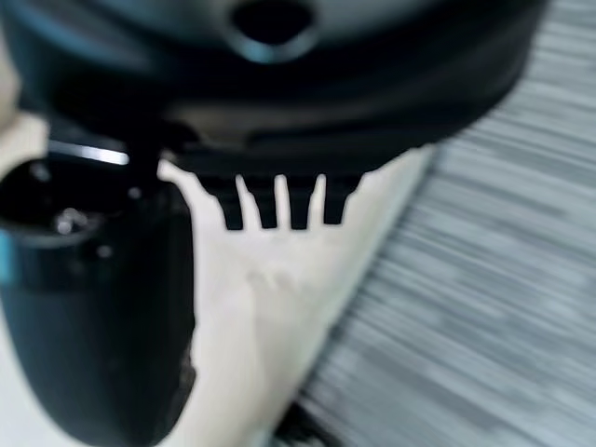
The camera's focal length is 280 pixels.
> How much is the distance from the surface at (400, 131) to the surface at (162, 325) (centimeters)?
About 7.9 centimeters.
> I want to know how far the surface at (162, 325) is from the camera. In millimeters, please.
About 77 millimeters.
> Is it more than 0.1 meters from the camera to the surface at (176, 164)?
No.
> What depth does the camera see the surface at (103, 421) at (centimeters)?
About 8.1 centimeters.
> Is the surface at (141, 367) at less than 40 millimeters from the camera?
No.
